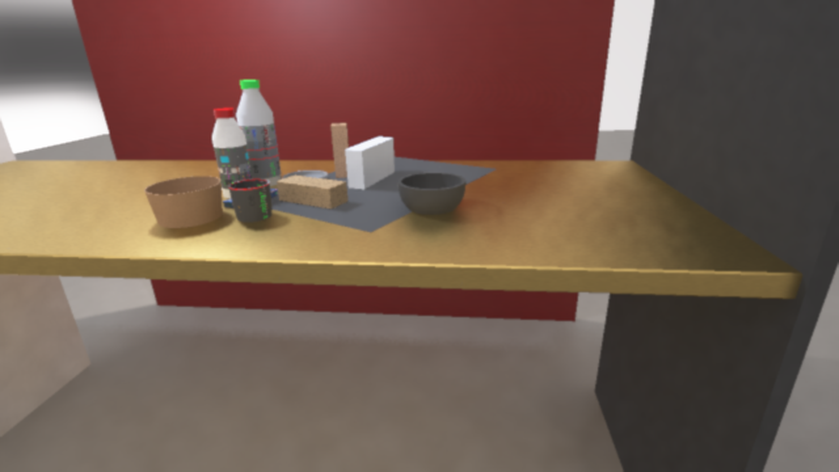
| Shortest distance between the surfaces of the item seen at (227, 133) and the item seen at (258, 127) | 2.0 centimetres |
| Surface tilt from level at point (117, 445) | 0° |
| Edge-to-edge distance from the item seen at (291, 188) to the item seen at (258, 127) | 8.4 centimetres |
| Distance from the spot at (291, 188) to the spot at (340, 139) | 17.0 centimetres |
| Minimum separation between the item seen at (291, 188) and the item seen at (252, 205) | 4.5 centimetres |
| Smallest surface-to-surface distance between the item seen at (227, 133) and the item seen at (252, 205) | 8.6 centimetres |
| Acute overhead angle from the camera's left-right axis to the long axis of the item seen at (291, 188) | 28° |
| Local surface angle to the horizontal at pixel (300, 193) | 90° |
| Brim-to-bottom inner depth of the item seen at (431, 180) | 3.3 centimetres |
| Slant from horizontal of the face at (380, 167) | 90° |
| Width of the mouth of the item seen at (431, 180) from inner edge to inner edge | 9.0 centimetres |
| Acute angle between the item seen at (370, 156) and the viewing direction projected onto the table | 22° |
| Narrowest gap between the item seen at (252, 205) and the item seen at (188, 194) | 1.8 centimetres |
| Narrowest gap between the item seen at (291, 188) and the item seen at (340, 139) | 11.1 centimetres |
